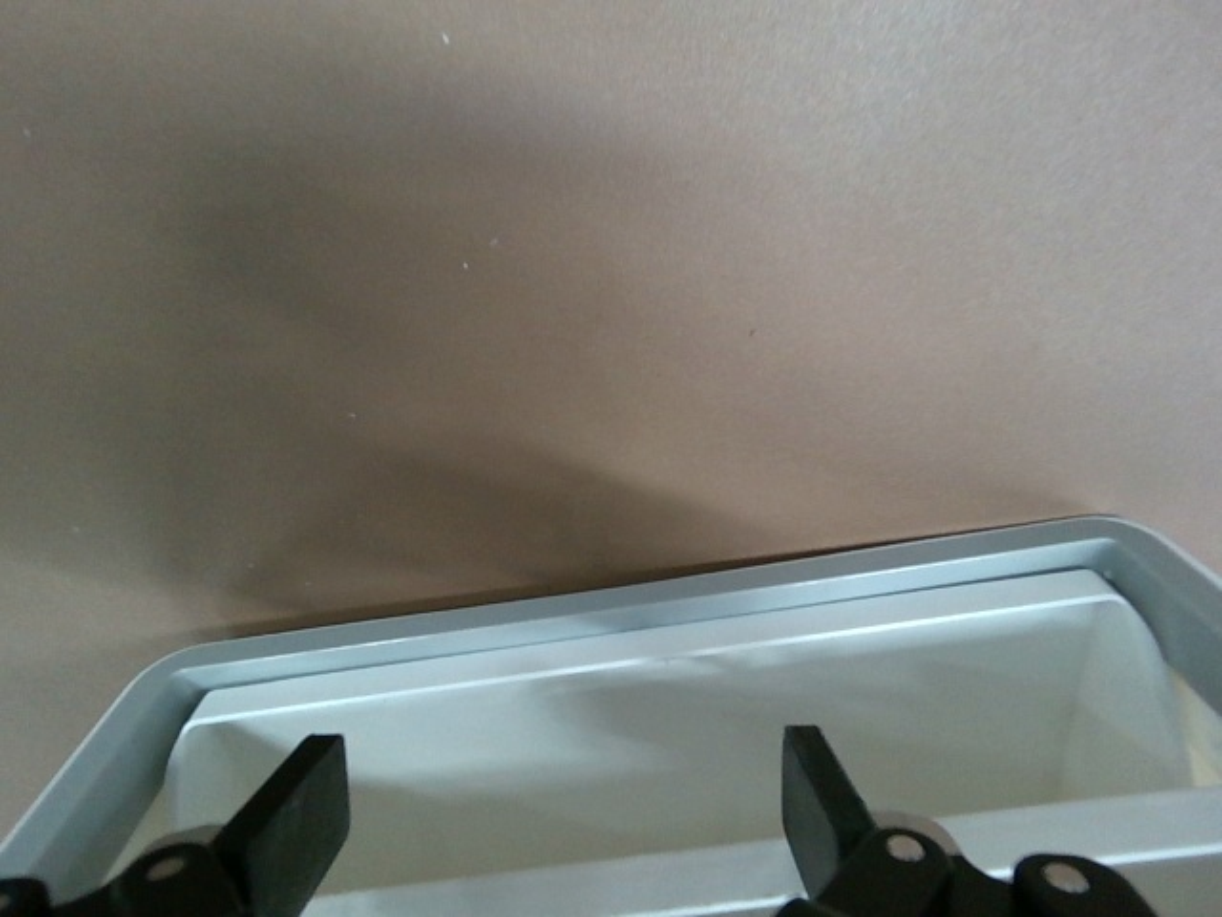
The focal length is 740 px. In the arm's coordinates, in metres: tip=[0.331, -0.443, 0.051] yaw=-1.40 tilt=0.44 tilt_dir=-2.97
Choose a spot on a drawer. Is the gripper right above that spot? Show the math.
Drawer: at (650, 629)
Going straight down, the gripper lands at: (570, 746)
Error right in the picture: about 0.020 m
Error up in the picture: about -0.001 m
Picture right, in the arm's axes = (cos(yaw), sin(yaw)) = (cos(-1.40), sin(-1.40)) = (0.170, -0.985)
Picture up, in the arm's axes = (-sin(yaw), cos(yaw)) = (0.985, 0.170)
Move = error right * picture right + error up * picture up = 0.020 * (0.170, -0.985) + (-0.001) * (0.985, 0.170) = (0.002, -0.020) m
New position = tip + move = (0.331, -0.443) + (0.002, -0.020) = (0.333, -0.463) m
Distance to move = sqrt(0.002^2 + (-0.020)^2) = 0.02010 m
Lined up (within 0.02 m)? 0.02010 >= 0.02, so no
